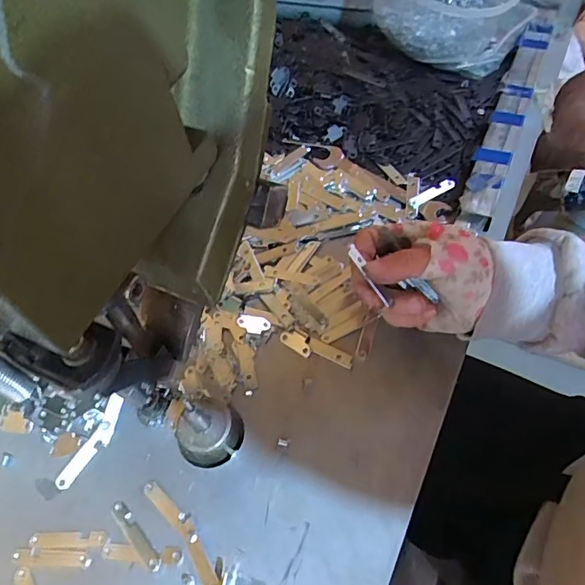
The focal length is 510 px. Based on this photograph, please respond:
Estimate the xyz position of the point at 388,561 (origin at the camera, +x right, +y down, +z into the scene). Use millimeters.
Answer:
(60, 167, 316)

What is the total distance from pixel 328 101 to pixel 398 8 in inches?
5.50

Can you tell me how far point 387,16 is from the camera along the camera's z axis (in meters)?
0.57

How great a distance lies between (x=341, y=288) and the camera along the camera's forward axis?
1.404 feet

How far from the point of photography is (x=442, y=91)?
1.800 ft

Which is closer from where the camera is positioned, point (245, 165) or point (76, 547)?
point (245, 165)

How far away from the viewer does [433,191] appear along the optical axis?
47.4cm

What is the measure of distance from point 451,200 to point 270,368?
228mm

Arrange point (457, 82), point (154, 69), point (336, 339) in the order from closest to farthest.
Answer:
1. point (154, 69)
2. point (336, 339)
3. point (457, 82)

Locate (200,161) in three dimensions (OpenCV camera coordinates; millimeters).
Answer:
(-33, -48, 185)

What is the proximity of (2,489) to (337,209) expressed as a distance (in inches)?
13.75

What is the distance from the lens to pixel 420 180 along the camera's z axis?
48.1 centimetres

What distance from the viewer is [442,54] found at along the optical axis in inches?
21.65

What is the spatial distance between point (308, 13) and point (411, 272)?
0.46m

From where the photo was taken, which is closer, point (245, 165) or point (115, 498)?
point (245, 165)

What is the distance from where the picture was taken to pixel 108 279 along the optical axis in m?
0.16

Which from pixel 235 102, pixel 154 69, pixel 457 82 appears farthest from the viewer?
pixel 457 82

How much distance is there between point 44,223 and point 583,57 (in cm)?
198.0

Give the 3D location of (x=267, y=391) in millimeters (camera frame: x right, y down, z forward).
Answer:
(-19, 75, 387)

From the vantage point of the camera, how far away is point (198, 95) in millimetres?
205

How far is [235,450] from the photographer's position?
370 millimetres

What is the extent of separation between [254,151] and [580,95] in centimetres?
97.2

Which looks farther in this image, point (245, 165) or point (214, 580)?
point (214, 580)
